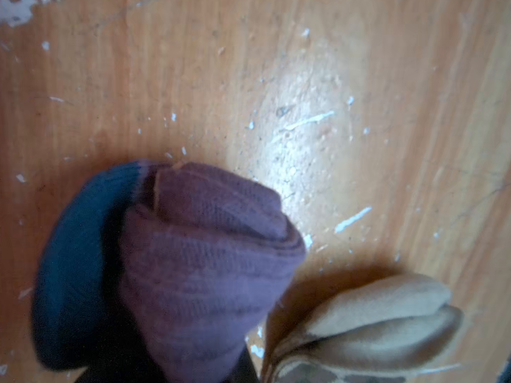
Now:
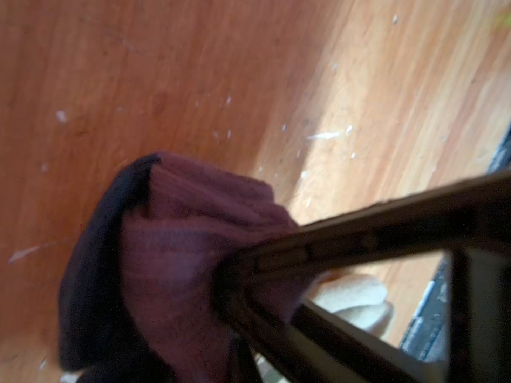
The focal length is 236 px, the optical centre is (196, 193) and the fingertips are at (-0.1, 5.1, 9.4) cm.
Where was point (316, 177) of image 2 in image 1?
[314, 169]
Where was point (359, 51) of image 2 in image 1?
out of view
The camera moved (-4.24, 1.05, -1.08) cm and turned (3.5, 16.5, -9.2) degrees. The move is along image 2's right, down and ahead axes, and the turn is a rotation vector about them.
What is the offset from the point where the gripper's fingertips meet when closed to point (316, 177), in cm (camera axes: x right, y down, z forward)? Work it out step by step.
Same point in image 1: (314, 169)
Lens distortion: small
Corrected for the turn = (314, 169) rotated by (-3.5, -16.5, 9.2) degrees = (239, 197)
Parallax in x = 239 − 316 = -77 px
Pixels from centre = 239 − 196 = 43 px
Depth = (focal length × move right − pixels from centre × move ahead) / parallax = (236 × (-4.24) − 43 × (-1.08)) / (-77) = (-1000.64 − (-46.44)) / (-77) = -954.2 / (-77) = 12.4 cm
Right of the camera = (x − centre x) × depth / focal length = (316 − 196) × 12.4 / 236 = 6.3 cm
Down from the camera = (y − centre y) × depth / focal length = (177 − 193) × 12.4 / 236 = -0.8 cm
Offset = (right, down, depth) − fingertips = (6.3, -0.8, 12.4) − (-0.1, 5.1, 9.4) = (6.4, -5.9, 3.0) cm
Between the fingers? no
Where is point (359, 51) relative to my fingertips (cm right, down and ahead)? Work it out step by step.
Same point in image 1: out of view, so can't triangulate
Depth ≈ 11.2 cm
Right of the camera ≈ 7.7 cm
Down from the camera ≈ -6.3 cm
Offset = (right, down, depth) − fingertips = (7.7, -6.3, 11.2) − (-0.1, 5.1, 9.4) = (7.8, -11.4, 1.8) cm
Between the fingers? no
